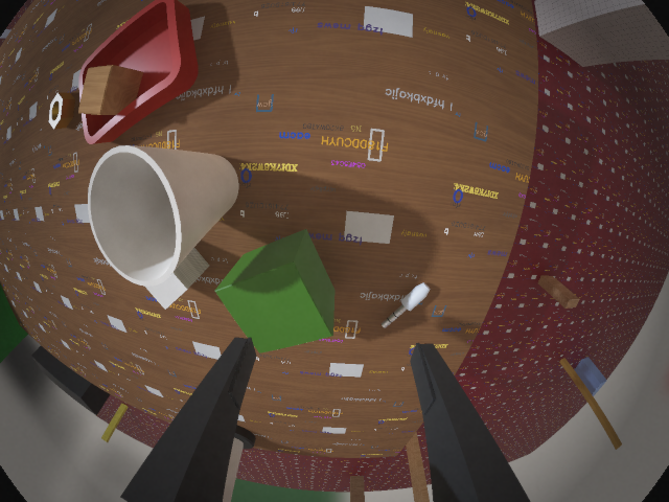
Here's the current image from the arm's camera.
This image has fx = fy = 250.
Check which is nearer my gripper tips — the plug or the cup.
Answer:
The plug.
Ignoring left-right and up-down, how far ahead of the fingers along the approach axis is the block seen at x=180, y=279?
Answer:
5.5 cm.
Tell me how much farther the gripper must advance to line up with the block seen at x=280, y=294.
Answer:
3.6 cm.
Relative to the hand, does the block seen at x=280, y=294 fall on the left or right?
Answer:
Left.
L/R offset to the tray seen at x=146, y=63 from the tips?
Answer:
Left: 16.7 cm.
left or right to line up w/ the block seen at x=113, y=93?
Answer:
Left.
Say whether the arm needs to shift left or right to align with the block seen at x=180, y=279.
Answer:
Left.
